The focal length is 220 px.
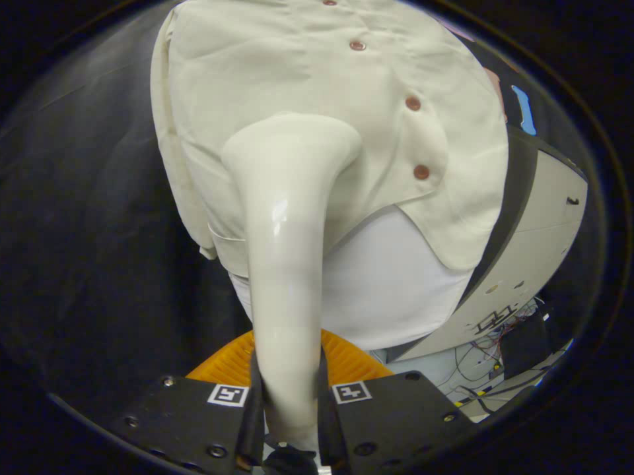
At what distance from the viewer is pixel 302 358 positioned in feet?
0.277

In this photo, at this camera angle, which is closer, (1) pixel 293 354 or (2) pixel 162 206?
(1) pixel 293 354

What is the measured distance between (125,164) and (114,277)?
20.9 cm

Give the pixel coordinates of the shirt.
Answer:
(286,72)

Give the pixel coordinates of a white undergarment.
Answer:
(391, 284)

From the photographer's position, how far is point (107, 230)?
21.1 centimetres

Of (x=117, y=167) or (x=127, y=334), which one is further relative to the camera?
(x=127, y=334)

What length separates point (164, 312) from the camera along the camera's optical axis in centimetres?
30.8

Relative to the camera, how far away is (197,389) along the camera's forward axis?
0.053 meters

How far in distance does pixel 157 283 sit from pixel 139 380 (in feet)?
0.863

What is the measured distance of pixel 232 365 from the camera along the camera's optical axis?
3.34 inches

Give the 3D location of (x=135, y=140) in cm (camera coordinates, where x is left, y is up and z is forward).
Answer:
(27.8, 18.4, 21.5)

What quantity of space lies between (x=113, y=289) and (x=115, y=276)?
0.027 metres

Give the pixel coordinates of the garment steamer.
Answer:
(286, 264)

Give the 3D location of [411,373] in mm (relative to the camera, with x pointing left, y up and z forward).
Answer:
(-43, -65, 68)

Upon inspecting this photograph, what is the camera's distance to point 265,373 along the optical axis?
0.081m

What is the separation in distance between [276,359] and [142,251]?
0.330 meters

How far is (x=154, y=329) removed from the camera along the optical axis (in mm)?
285

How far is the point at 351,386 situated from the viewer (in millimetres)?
64

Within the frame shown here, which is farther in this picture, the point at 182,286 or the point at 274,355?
the point at 182,286
